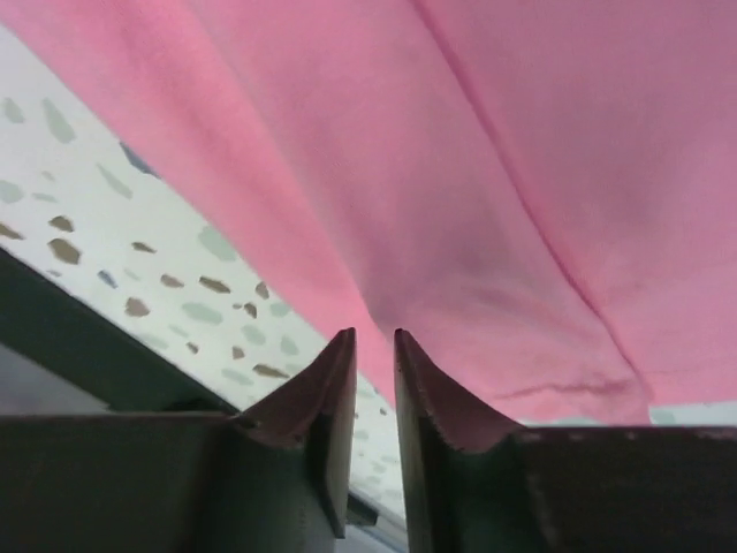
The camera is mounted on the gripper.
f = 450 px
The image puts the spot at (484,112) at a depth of 10.7cm.
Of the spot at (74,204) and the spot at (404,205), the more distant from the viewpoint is the spot at (74,204).
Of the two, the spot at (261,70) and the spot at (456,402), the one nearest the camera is the spot at (456,402).
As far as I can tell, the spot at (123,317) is 23.7cm from the camera.
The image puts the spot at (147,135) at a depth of 13.9cm.
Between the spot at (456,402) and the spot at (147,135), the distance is 12.2cm.
